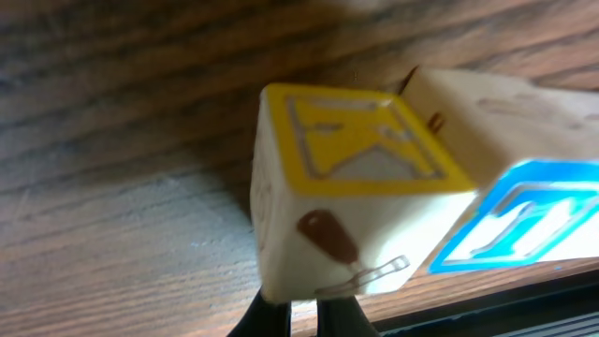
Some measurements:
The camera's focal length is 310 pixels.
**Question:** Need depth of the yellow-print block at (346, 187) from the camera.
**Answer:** 42 mm

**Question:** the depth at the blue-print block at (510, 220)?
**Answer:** 52 mm

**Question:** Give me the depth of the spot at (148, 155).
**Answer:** 64 mm

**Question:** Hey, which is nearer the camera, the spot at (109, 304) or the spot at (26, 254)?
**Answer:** the spot at (26, 254)

